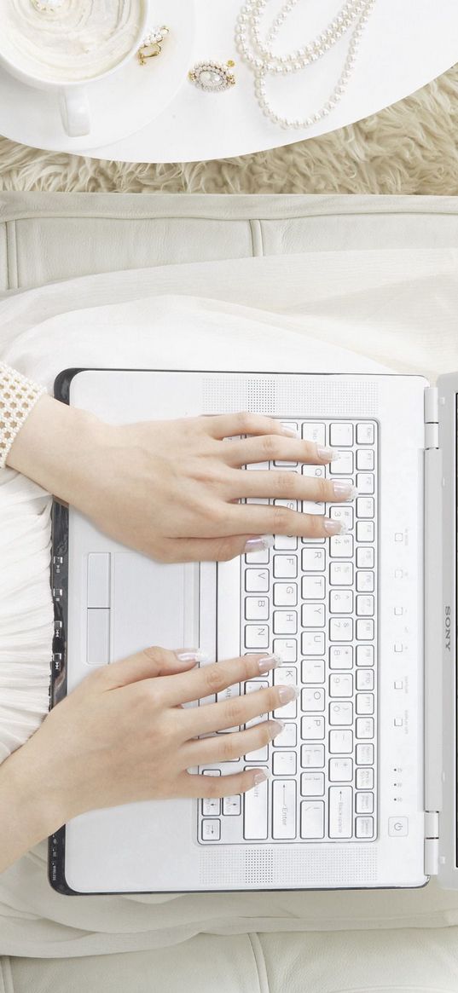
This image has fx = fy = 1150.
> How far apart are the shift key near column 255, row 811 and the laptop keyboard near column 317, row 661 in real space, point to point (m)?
About 0.112 meters.
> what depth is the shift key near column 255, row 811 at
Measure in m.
About 0.799 meters.
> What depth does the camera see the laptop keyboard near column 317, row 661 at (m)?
About 0.804 meters.
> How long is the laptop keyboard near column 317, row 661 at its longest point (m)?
About 0.295 meters.
